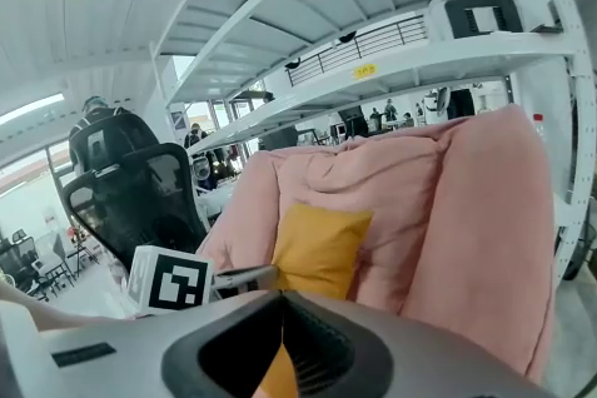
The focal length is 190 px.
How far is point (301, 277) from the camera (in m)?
0.274
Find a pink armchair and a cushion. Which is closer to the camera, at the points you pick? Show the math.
Pink armchair: pixel (458, 247), depth ≈ 16.5 cm
Cushion: pixel (317, 244), depth ≈ 27.3 cm
Compare the depths: 16.5 < 27.3
Closer: pink armchair
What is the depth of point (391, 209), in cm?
27.6
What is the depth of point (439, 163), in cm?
23.4
